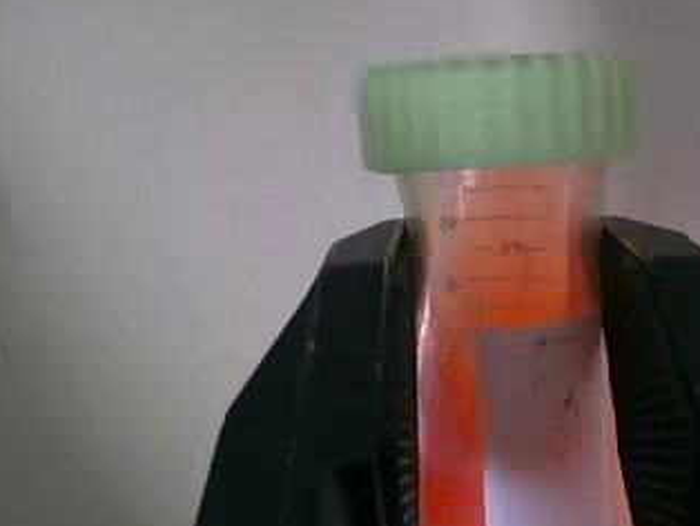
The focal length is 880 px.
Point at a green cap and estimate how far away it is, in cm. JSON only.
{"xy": [502, 114], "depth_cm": 9.2}
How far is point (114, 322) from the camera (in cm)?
19.2
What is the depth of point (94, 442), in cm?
19.0
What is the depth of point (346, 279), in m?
0.084
